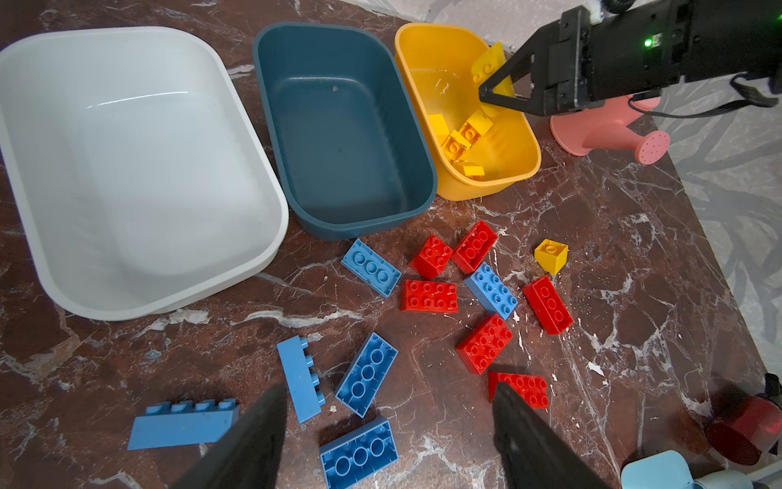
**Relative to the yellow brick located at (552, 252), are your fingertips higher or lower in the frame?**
lower

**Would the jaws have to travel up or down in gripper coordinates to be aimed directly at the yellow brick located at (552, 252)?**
down

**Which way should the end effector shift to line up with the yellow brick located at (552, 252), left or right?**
right

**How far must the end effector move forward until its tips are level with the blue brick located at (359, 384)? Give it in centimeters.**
11.6 cm

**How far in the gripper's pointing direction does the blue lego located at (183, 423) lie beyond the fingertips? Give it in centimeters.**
6.6 cm

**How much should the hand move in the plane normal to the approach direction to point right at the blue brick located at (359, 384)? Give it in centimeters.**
left 2.6 cm, down 14.2 cm

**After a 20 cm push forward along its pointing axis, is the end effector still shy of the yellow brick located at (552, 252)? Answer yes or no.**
yes

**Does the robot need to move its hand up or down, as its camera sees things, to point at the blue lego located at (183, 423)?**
down

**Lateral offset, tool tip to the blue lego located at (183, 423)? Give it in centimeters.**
left 15.1 cm

